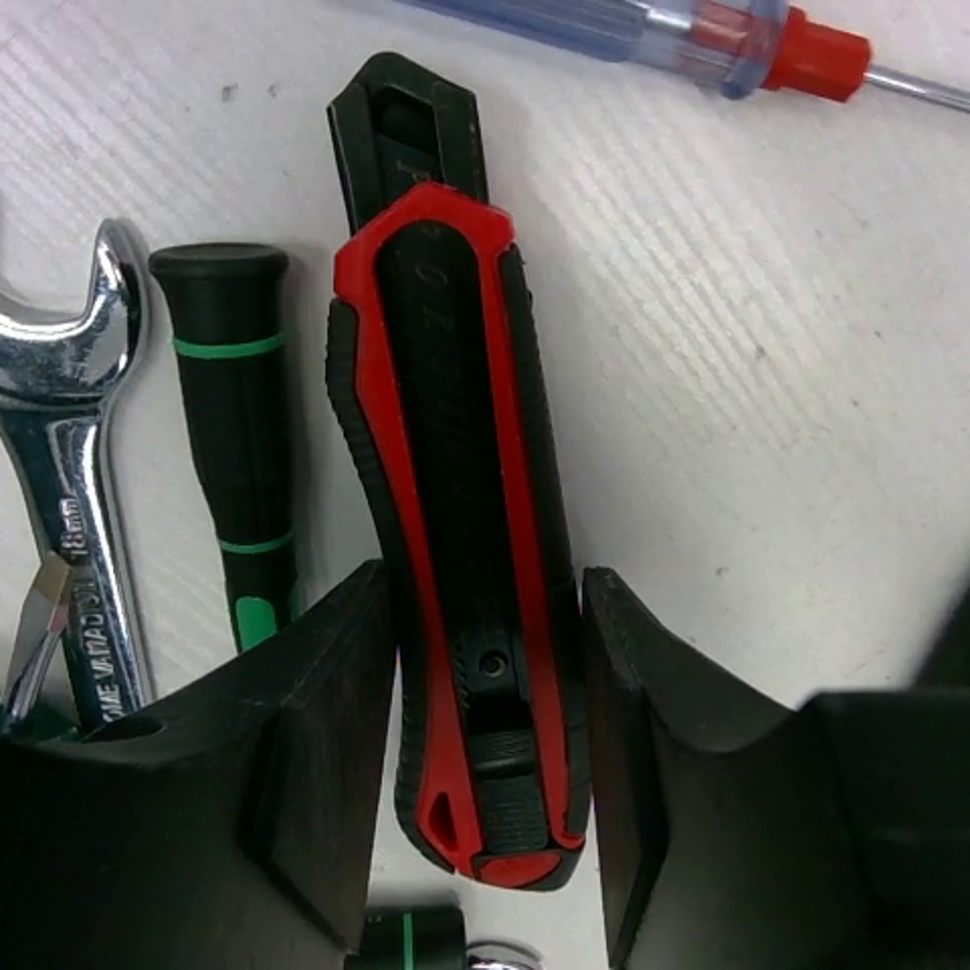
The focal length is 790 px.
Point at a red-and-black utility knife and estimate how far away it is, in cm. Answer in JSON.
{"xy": [435, 382], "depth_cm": 11.8}
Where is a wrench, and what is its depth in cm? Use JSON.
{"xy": [43, 372], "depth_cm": 12.7}
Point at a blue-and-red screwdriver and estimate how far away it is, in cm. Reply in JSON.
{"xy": [736, 45], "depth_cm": 11.0}
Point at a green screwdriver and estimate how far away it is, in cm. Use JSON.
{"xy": [219, 283], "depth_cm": 11.4}
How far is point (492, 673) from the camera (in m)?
0.134
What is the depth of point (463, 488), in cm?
12.3
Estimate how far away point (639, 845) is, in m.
0.075
